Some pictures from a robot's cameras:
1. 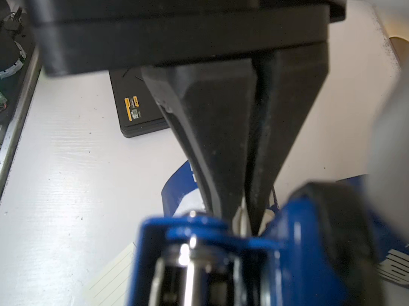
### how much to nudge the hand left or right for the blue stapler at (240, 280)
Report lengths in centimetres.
Something like 0.4 centimetres to the right.

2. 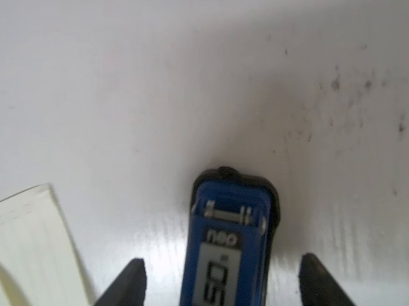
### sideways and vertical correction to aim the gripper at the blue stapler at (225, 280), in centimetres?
I'd say 0.3 centimetres to the right and 0.5 centimetres down.

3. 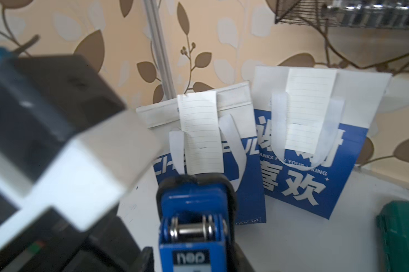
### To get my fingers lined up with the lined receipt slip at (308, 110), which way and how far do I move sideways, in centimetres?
Approximately 21.9 centimetres to the right.

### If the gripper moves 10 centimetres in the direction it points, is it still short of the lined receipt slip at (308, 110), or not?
yes

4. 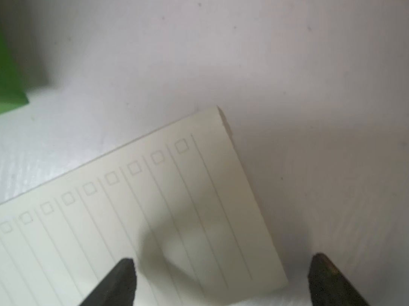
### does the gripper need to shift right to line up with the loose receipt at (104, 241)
no

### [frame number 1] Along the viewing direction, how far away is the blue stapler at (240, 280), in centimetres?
5.1 centimetres.

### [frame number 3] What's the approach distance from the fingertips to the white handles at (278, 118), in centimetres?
About 28.3 centimetres, forward only.

